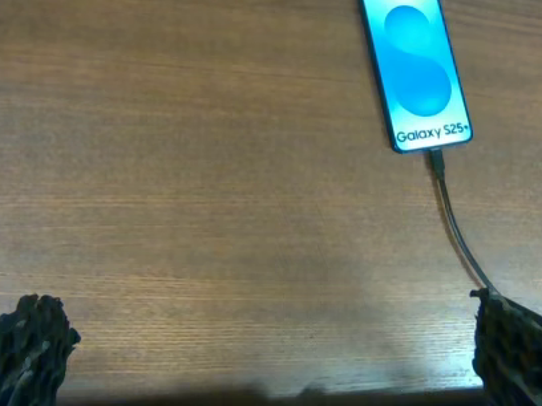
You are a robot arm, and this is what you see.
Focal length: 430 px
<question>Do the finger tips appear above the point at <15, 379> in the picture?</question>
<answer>yes</answer>
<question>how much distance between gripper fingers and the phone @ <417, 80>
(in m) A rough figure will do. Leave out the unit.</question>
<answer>0.32</answer>
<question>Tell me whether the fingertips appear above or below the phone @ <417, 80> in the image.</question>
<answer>below</answer>
